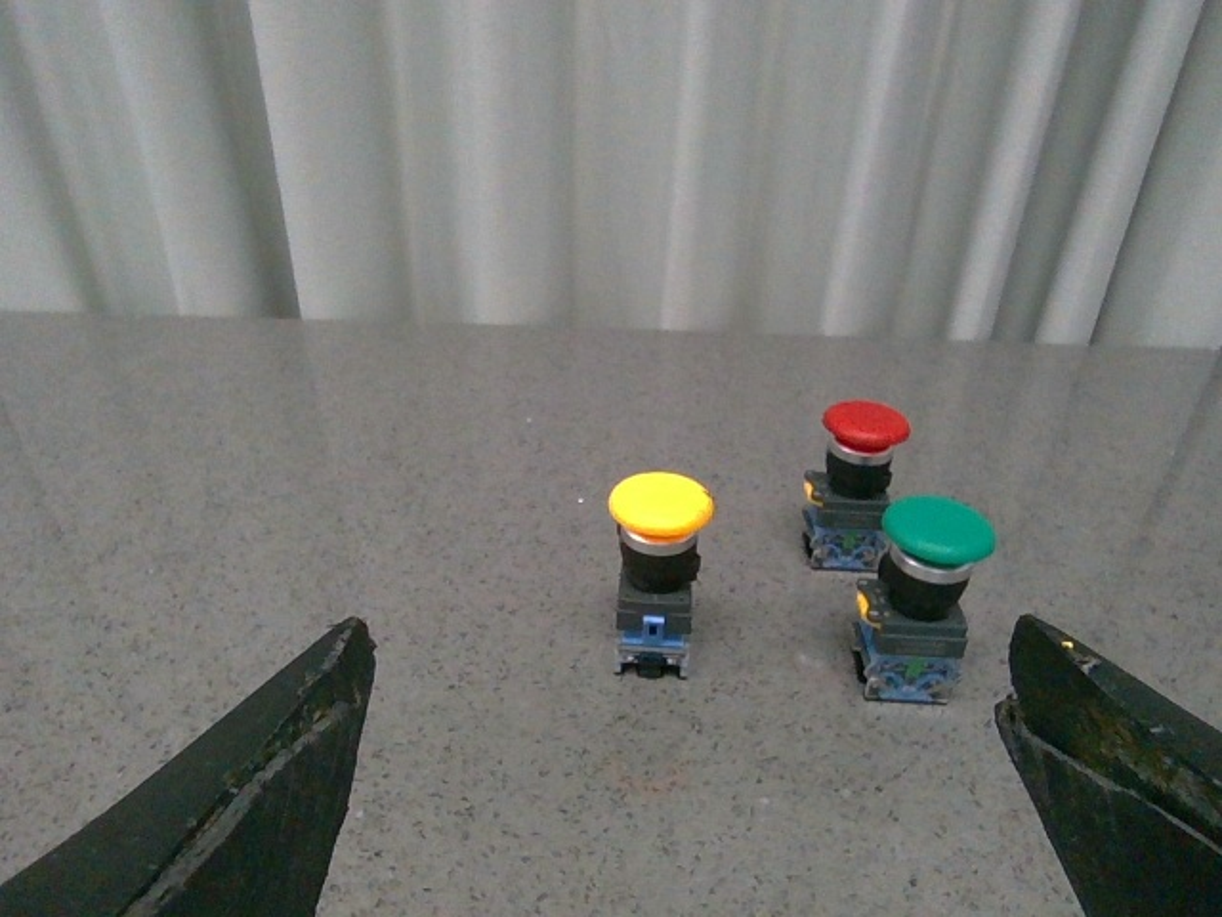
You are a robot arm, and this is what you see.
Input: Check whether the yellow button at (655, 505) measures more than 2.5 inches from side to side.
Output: No.
